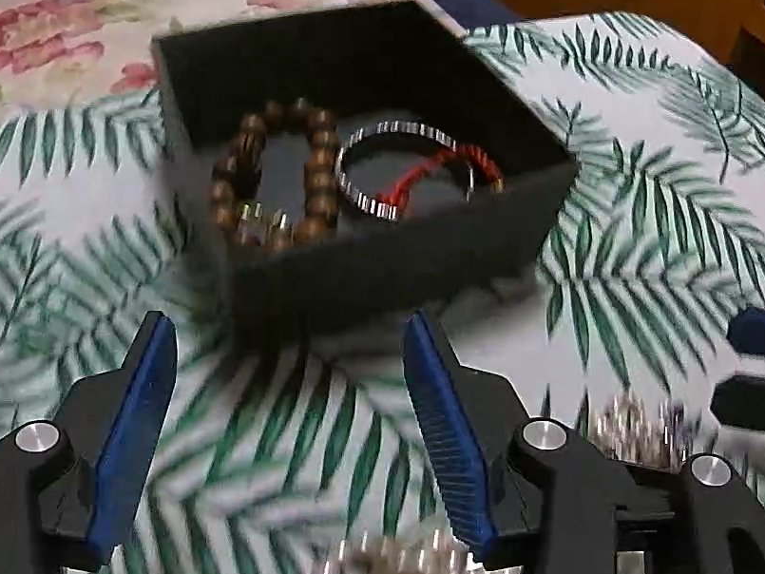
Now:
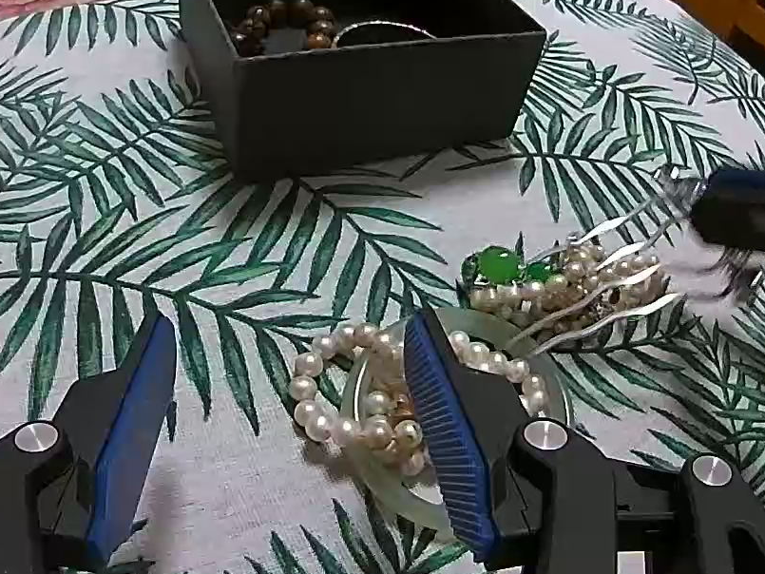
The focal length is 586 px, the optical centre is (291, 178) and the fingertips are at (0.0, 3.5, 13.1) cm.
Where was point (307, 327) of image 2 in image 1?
[322, 531]
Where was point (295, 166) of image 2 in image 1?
[302, 325]
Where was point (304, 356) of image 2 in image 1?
[320, 570]
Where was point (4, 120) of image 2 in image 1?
out of view
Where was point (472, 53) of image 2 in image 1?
[490, 211]
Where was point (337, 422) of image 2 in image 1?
out of view
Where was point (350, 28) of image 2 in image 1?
[355, 137]
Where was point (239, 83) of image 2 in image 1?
[232, 270]
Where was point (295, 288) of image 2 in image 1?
[307, 485]
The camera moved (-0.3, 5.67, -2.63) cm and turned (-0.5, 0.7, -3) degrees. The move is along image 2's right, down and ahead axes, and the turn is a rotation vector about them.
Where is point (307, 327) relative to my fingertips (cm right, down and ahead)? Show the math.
In image 1: (322, 531)
Lens distortion: too large to triangulate
Depth ≈ 17.9 cm
Right of the camera = (x − centre x) × depth / focal length = (307 − 291) × 17.9 / 586 = 0.5 cm
Down from the camera = (y − centre y) × depth / focal length = (327 − 178) × 17.9 / 586 = 4.6 cm
From the fingertips = (right, down, depth) − fingertips = (0.5, 4.6, 17.9) − (0.0, 3.5, 13.1) = (0.5, 1.1, 4.8) cm
Between the fingers? no
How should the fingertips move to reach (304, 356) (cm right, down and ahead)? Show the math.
In image 1: (320, 570)
Lens distortion: too large to triangulate
Depth ≈ 16.5 cm
Right of the camera ≈ 0.4 cm
Down from the camera ≈ 5.2 cm
From the fingertips = (right, down, depth) − fingertips = (0.4, 5.2, 16.5) − (0.0, 3.5, 13.1) = (0.4, 1.7, 3.4) cm
Between the fingers? no
